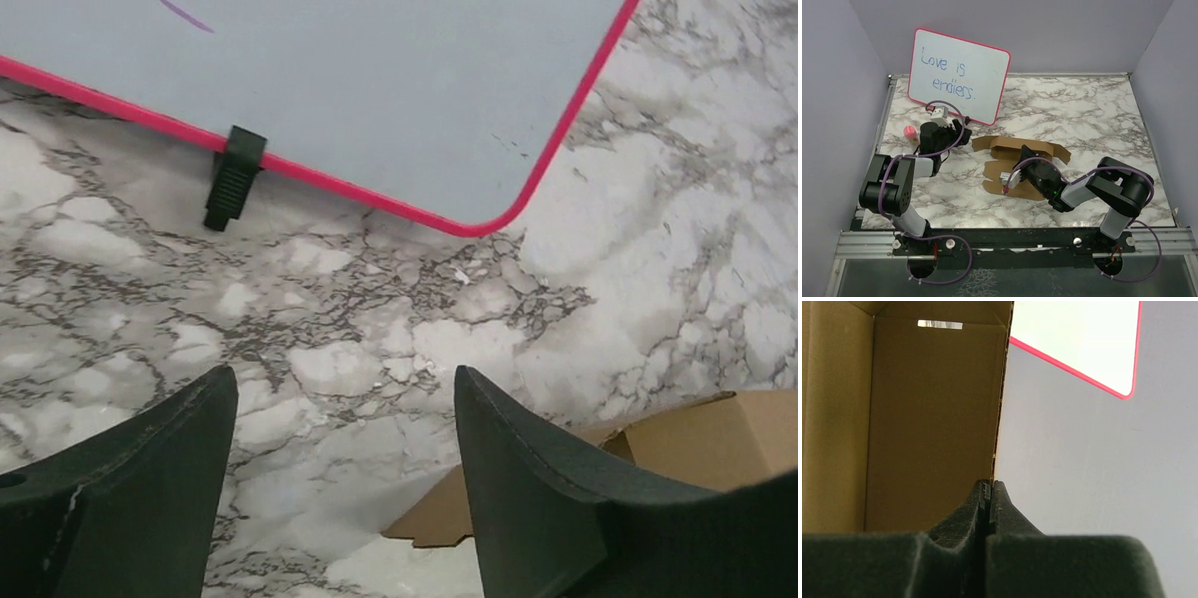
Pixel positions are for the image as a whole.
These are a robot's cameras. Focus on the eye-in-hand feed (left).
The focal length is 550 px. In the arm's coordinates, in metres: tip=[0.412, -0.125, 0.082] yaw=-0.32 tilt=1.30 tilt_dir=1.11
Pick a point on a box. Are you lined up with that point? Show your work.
Box: pixel (740, 430)
Where the gripper would land if it went straight down: (271, 422)
Offset right in the picture ~ 0.133 m
Offset up in the picture ~ -0.008 m
Picture right, in the arm's axes = (cos(yaw), sin(yaw)) = (cos(-0.32), sin(-0.32)) = (0.949, -0.315)
Picture up, in the arm's axes = (-sin(yaw), cos(yaw)) = (0.315, 0.949)
Move = offset right * picture right + offset up * picture up = 0.133 * (0.949, -0.315) + (-0.008) * (0.315, 0.949) = (0.124, -0.049) m
Target = tip + move = (0.412, -0.125) + (0.124, -0.049) = (0.536, -0.174) m
Length of the move = sqrt(0.124**2 + (-0.049)**2) = 0.133 m
Lined up (within 0.02 m)? 0.133 >= 0.02, so no
